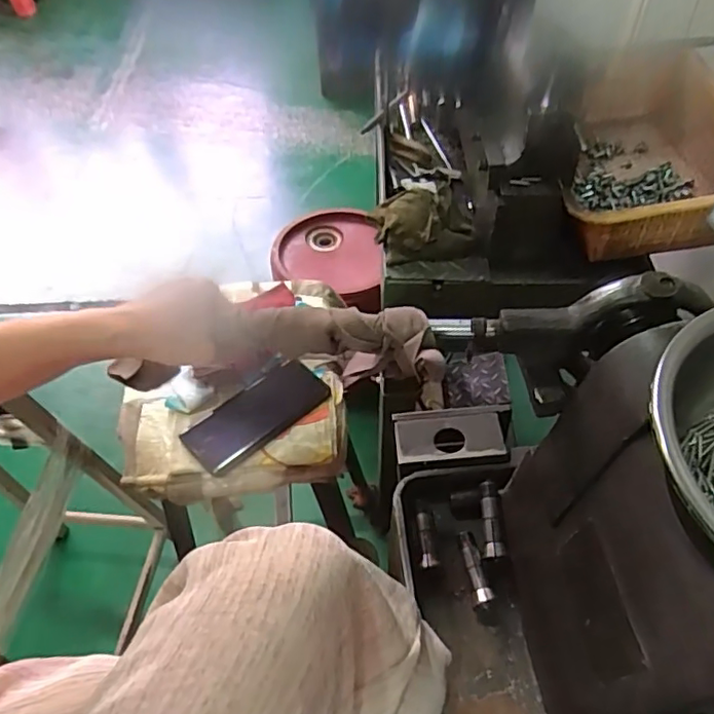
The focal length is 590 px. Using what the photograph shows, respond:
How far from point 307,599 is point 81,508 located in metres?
1.135

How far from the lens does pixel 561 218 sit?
743 mm

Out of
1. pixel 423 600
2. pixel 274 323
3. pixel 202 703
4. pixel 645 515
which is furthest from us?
pixel 423 600

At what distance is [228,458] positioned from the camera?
63.6 cm

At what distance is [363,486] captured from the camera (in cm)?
133.9

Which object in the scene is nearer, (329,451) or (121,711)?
(121,711)

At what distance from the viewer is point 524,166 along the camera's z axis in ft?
2.387

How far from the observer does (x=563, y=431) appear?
447 mm

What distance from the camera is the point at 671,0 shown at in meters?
1.273

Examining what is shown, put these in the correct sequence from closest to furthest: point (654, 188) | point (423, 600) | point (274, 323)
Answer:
point (274, 323), point (423, 600), point (654, 188)

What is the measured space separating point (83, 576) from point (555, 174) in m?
1.183

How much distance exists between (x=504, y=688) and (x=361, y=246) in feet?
3.576

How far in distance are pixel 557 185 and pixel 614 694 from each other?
564mm

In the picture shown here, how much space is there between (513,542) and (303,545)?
0.278m

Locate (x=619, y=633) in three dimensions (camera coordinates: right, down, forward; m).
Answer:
(0.170, 0.179, 0.364)

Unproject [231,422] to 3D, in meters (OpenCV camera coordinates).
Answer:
(-0.140, 0.075, 0.674)

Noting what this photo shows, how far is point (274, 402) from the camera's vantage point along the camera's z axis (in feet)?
2.252

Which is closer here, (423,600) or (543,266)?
(423,600)

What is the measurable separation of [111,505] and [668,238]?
1.193m

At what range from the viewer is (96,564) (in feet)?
4.143

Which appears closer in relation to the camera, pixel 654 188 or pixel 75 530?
pixel 654 188

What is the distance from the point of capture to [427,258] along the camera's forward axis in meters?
0.799

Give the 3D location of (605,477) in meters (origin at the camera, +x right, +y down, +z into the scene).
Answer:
(0.166, 0.080, 0.384)
